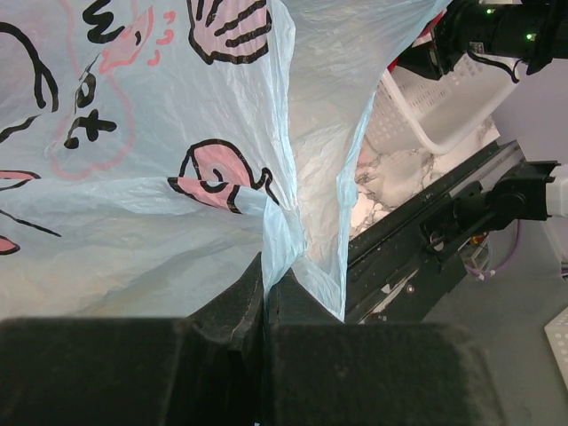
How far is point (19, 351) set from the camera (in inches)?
1.24

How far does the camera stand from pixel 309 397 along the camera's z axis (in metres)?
0.029

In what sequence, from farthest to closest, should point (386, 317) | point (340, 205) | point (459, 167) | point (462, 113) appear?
1. point (459, 167)
2. point (462, 113)
3. point (386, 317)
4. point (340, 205)

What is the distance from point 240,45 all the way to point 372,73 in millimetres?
190

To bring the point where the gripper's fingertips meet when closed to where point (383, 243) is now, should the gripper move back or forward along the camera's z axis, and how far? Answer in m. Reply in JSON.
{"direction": "forward", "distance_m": 0.339}

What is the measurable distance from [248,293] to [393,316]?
412 millimetres

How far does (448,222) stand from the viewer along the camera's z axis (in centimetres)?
55.4

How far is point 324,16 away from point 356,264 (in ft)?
0.952

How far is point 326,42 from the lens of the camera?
29.2 centimetres

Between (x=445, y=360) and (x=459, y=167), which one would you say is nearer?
(x=445, y=360)

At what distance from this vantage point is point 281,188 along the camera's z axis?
12.7 cm

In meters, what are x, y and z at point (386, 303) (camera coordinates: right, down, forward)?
(0.134, 0.116, 0.463)

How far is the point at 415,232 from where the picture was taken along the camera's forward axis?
1.728 feet

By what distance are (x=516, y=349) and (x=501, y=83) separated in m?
0.457

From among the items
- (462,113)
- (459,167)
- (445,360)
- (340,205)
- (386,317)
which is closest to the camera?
(445,360)

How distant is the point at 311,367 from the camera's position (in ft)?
0.100

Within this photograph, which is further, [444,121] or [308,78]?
[444,121]

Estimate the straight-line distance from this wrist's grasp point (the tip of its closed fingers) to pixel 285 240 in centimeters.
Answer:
3.7

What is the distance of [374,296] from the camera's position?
1.498 feet

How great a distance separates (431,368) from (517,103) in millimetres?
866

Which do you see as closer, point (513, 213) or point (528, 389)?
point (513, 213)

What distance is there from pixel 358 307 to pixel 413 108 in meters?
0.355

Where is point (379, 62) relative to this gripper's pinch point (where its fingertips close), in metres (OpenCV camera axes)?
(0.084, -0.147, 0.138)

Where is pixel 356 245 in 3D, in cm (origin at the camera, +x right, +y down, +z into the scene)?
(9.3, 3.7, 46.1)

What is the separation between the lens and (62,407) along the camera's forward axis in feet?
0.094

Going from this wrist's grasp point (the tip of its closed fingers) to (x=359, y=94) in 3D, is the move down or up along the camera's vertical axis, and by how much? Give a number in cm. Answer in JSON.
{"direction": "up", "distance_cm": 12.5}

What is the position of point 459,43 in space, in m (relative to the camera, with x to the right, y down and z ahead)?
(0.227, -0.228, 0.452)
